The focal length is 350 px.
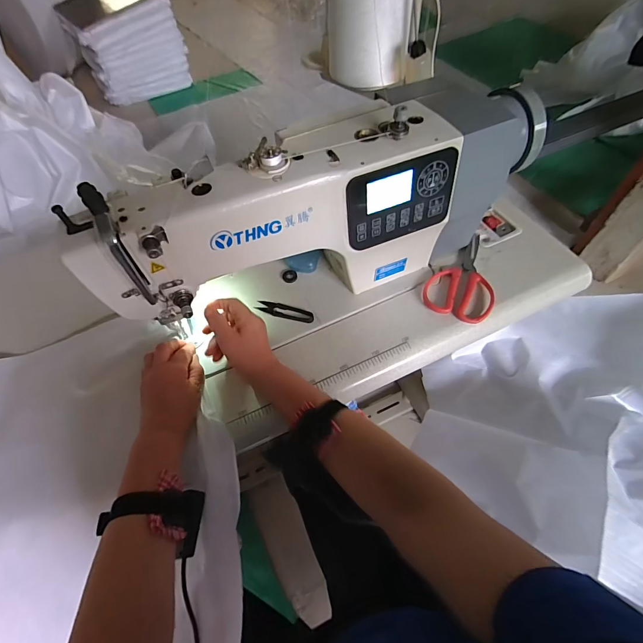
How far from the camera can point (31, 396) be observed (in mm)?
488

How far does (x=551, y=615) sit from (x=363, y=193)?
405 mm

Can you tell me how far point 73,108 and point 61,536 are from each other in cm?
155.4

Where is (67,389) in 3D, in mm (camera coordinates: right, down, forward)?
(-351, 95, 484)

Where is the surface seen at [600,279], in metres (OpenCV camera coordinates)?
(1.195, -0.180, 1.521)

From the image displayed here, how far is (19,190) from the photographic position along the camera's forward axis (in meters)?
1.061

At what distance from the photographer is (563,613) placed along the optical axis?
0.753 ft

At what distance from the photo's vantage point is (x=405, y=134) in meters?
0.412

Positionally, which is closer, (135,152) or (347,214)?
(347,214)

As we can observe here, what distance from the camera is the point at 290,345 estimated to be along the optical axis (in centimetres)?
53.8

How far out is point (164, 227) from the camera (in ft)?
1.156

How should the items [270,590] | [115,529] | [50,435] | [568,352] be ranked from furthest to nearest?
[270,590], [568,352], [50,435], [115,529]

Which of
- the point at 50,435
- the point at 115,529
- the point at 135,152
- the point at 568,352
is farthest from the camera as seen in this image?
the point at 135,152

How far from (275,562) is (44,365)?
0.868m

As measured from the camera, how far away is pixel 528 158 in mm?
511

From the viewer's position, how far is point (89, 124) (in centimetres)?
140.3

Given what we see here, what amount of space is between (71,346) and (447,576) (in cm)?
55.6

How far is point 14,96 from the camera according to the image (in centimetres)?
113.5

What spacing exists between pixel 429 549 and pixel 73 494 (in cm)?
41.5

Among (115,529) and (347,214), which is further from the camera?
(347,214)

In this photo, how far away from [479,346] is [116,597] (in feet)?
2.405

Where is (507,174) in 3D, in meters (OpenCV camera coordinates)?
(0.268, -0.212, 0.513)

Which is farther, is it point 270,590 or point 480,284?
point 270,590
